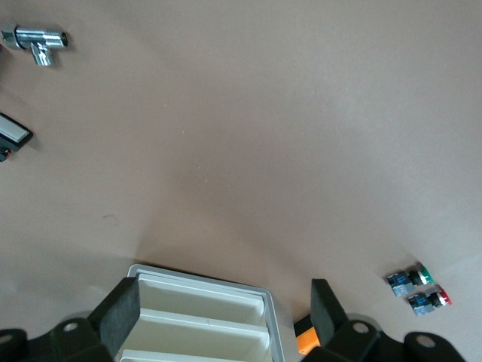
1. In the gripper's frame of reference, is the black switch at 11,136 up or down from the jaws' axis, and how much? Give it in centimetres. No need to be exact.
Up: 10 centimetres
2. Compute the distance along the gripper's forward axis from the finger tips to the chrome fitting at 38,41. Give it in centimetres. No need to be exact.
Roughly 17 centimetres
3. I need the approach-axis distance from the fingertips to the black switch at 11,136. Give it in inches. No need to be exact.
Roughly 8 inches
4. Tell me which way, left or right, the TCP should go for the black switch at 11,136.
Left
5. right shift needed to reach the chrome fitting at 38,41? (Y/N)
N
